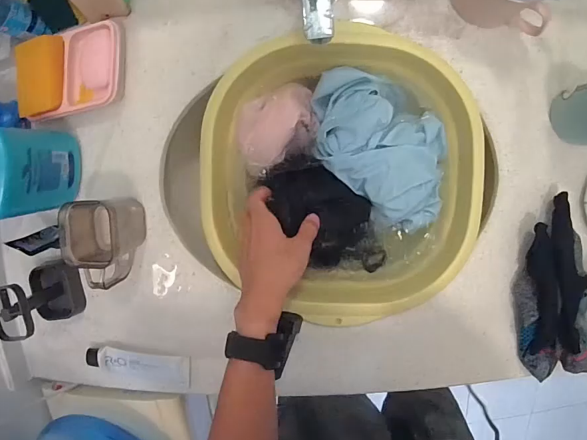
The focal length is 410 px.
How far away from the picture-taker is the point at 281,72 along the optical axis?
1.661 feet

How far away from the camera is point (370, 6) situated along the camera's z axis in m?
0.448

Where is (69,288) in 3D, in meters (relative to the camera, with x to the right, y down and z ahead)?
(-0.322, 0.092, 0.516)

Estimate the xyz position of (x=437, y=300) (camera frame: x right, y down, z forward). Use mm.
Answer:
(180, 100, 484)

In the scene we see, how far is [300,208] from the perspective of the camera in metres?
0.465

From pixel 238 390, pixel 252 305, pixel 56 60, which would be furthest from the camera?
pixel 56 60

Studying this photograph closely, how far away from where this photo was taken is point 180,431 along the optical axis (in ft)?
1.793

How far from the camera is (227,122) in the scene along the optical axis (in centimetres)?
50.0

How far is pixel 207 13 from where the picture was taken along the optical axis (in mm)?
466

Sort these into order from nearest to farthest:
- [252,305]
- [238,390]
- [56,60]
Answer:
[238,390]
[252,305]
[56,60]

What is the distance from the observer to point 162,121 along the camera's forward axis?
489mm

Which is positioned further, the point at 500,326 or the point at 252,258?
the point at 500,326

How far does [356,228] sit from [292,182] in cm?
10.4

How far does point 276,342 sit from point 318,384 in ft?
0.632

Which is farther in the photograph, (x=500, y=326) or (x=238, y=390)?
(x=500, y=326)

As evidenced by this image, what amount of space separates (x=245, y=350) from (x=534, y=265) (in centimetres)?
36.2

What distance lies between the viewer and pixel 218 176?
1.634ft

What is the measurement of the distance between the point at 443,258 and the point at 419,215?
0.065 metres

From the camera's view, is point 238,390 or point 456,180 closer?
point 238,390

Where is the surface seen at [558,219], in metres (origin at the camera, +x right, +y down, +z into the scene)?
(0.325, -0.006, 0.428)

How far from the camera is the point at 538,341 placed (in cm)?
45.4

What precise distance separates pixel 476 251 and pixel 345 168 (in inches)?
7.66

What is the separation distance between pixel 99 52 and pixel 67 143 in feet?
0.400
